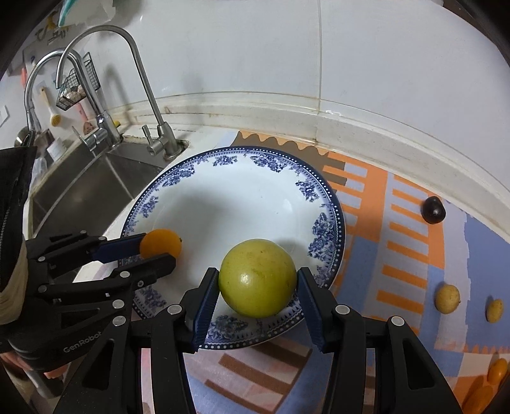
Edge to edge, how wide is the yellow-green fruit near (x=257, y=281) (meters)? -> 0.045 meters
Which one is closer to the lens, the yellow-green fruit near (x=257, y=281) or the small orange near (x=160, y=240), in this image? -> The yellow-green fruit
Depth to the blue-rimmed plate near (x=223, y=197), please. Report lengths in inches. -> 7.8 inches
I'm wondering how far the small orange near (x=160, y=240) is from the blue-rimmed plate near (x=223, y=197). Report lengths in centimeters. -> 7.9 centimeters
